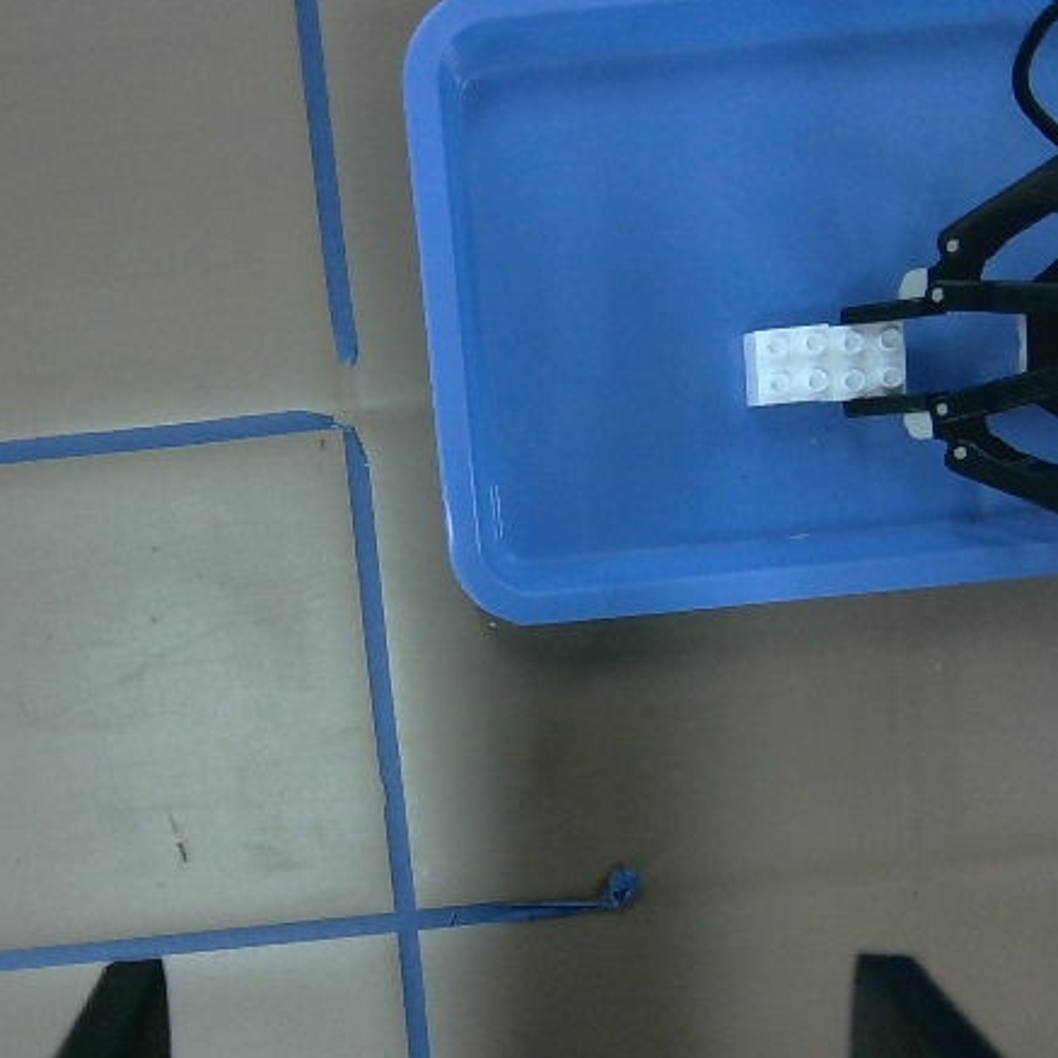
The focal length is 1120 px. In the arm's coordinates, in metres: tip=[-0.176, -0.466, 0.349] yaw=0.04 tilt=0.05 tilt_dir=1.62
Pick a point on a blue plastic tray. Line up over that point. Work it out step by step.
Blue plastic tray: pixel (660, 170)
Spot straight below the gripper: (463, 638)
Gap right in the picture ≈ 0.091 m
Gap up in the picture ≈ 0.208 m
Picture right, in the arm's axes = (cos(yaw), sin(yaw)) = (cos(0.04), sin(0.04)) = (0.999, 0.040)
Picture up, in the arm's axes = (-sin(yaw), cos(yaw)) = (-0.040, 0.999)
Move = gap right × picture right + gap up × picture up = 0.091 × (0.999, 0.040) + 0.208 × (-0.040, 0.999) = (0.083, 0.211) m
New position = tip + move = (-0.176, -0.466) + (0.083, 0.211) = (-0.093, -0.255) m
Length of the move = √(0.083² + 0.211²) = 0.227 m
Lined up to begin with (within 0.02 m)? 0.227 ≥ 0.02, so no
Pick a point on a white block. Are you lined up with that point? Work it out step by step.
White block: pixel (805, 363)
Spot straight below the gripper: (463, 638)
Gap right in the picture ≈ 0.150 m
Gap up in the picture ≈ 0.120 m
Picture right, in the arm's axes = (cos(yaw), sin(yaw)) = (cos(0.04), sin(0.04)) = (0.999, 0.040)
Picture up, in the arm's axes = (-sin(yaw), cos(yaw)) = (-0.040, 0.999)
Move = gap right × picture right + gap up × picture up = 0.150 × (0.999, 0.040) + 0.120 × (-0.040, 0.999) = (0.145, 0.126) m
New position = tip + move = (-0.176, -0.466) + (0.145, 0.126) = (-0.031, -0.340) m
Length of the move = √(0.145² + 0.126²) = 0.192 m
Lined up (within 0.02 m)? 0.192 ≥ 0.02, so no
